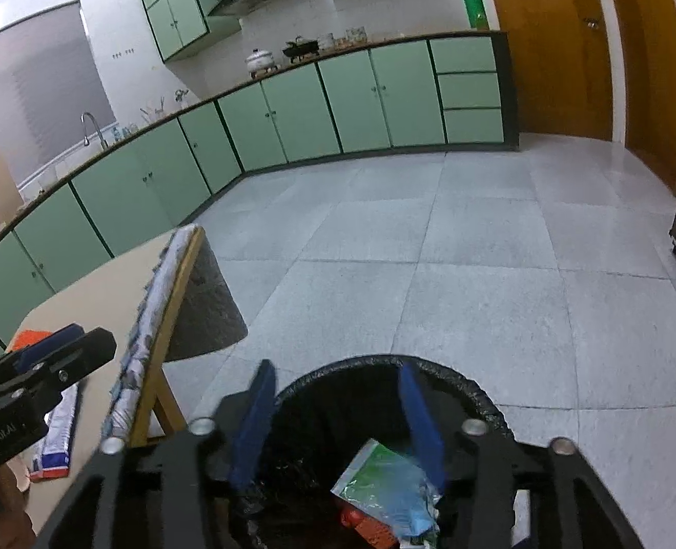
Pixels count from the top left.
d_depth(the spot at [139, 89], the spot at [345, 200]) - 1 foot
the spot at [198, 101] vs the spot at [268, 537] farther - the spot at [198, 101]
the spot at [336, 74] z-depth - 6 feet
the spot at [268, 537] to the spot at [594, 336] straight line - 3 feet
the spot at [336, 74] / the spot at [198, 101] distance - 5 feet
depth to the spot at [122, 153] - 5 feet
